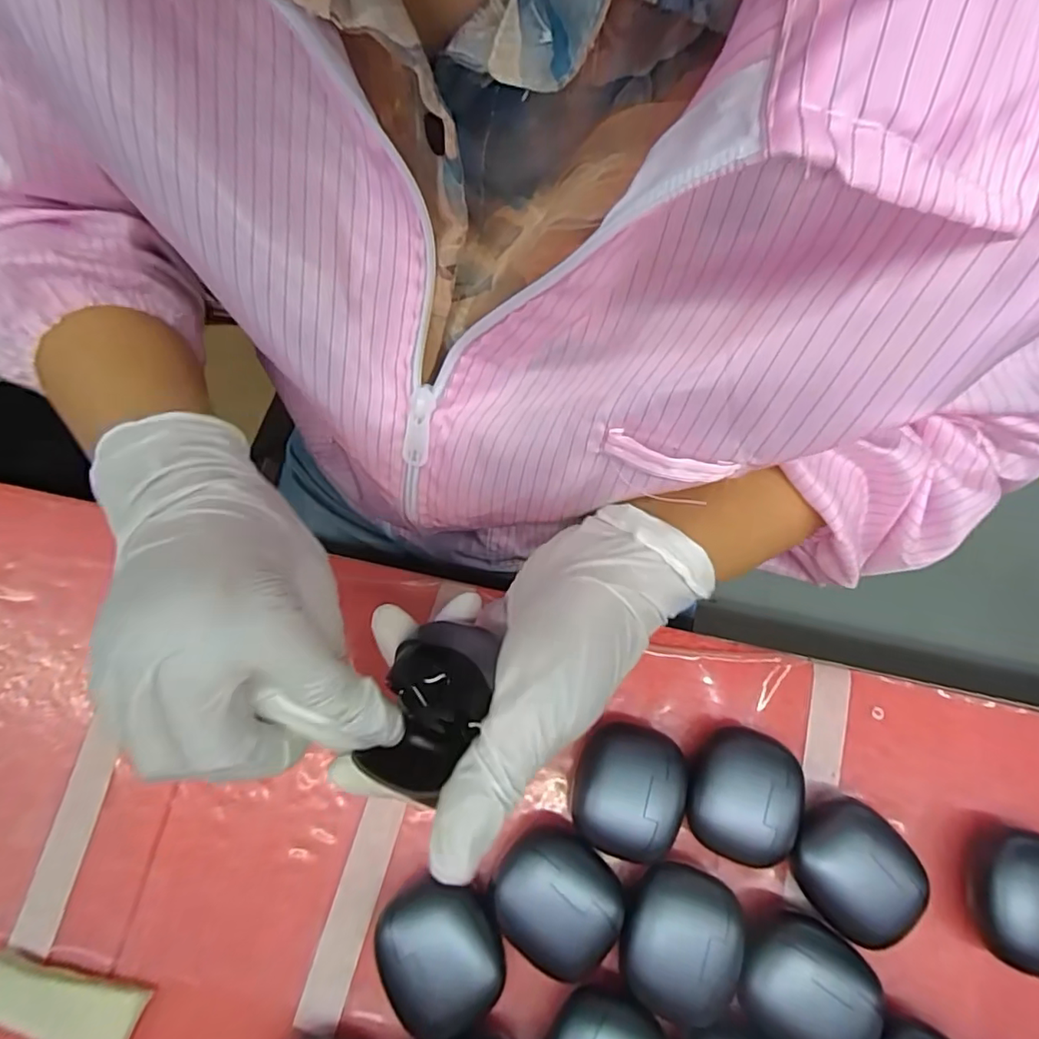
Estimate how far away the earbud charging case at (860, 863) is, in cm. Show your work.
Endpoints: (804, 813), (916, 924)
Physical span ≈ 7.3 cm
Span in the image = √((916 - 804)² + (924 - 813)²) = 158 px
Focal length ≈ 550 px
Distance from the camera = focal length × physical span / span in the image = 550 × 7.3 / 158 = 25.4 cm
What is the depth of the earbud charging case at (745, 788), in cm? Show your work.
Endpoints: (745, 727), (745, 865)
Physical span ≈ 6.5 cm
Span in the image = 865 - 727 = 138 px
Distance from the camera = focal length × physical span / span in the image = 550 × 6.5 / 138 = 25.9 cm
